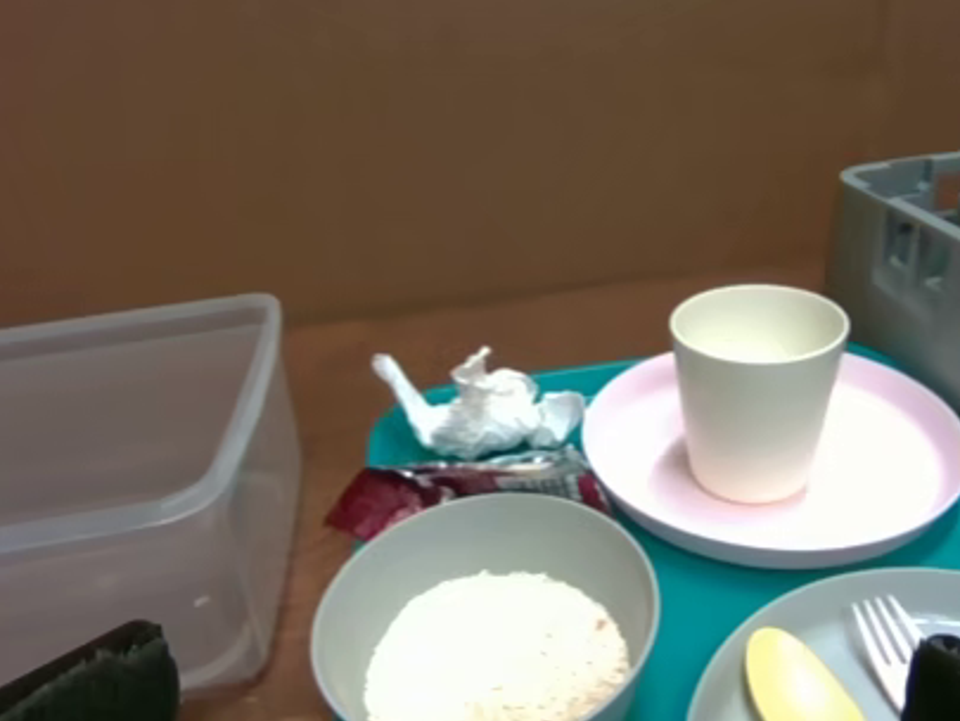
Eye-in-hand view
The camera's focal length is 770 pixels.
Query: Is the cup at column 759, row 333 neither right of the centre nor in the exact middle of the photo?
[A] no
[B] yes
Result: A
Query: Where would you grab the cup at column 759, row 333, its left or right side, to pull it out toward the nearest side edge of the image?
[A] right
[B] left
Result: A
